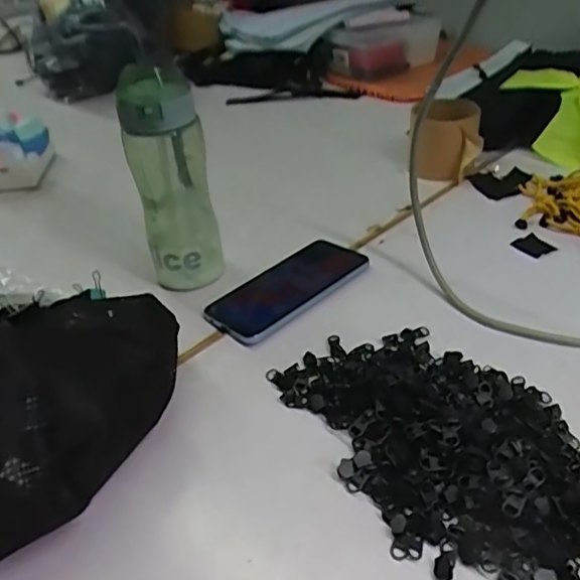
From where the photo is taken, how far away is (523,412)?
425mm

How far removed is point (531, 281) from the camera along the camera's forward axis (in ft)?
1.83

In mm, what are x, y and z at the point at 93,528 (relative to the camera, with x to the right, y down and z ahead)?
(-128, 154, 378)

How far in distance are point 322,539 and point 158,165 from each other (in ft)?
1.20

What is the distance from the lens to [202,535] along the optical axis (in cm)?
37.3

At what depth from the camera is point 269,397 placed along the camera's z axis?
46.1 cm

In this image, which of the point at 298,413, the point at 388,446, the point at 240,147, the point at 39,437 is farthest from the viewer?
the point at 240,147

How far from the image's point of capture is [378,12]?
105.9cm

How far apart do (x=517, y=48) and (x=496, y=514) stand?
0.97 m

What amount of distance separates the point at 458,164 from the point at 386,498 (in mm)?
461

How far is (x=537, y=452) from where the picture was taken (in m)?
0.39

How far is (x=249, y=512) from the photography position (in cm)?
38.5

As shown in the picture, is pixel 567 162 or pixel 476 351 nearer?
pixel 476 351

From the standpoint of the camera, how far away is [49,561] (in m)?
0.36

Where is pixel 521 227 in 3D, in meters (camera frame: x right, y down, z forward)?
(0.249, -0.068, 0.628)

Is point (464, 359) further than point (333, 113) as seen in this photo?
No

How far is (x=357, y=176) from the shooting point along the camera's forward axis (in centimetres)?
100.2

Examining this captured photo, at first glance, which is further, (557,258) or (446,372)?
(557,258)

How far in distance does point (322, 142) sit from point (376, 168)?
11.3cm

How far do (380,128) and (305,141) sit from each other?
0.12 m

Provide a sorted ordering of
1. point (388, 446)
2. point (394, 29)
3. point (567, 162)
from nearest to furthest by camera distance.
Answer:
point (388, 446)
point (567, 162)
point (394, 29)

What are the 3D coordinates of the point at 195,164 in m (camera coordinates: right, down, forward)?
(-0.094, -0.125, 0.582)

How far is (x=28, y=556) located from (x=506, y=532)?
0.968 feet
